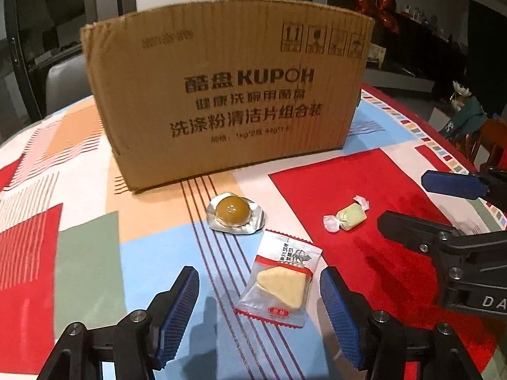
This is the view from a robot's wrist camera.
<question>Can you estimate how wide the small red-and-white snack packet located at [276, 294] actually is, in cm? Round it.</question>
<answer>I'd estimate 4cm.</answer>
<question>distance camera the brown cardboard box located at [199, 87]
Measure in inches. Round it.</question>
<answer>The camera is 6in from the brown cardboard box located at [199, 87].</answer>
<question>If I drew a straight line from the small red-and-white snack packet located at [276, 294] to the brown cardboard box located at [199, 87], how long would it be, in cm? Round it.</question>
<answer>Around 15cm.</answer>
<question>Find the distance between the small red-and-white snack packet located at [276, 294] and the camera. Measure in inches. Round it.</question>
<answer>It's roughly 5in from the lens.</answer>
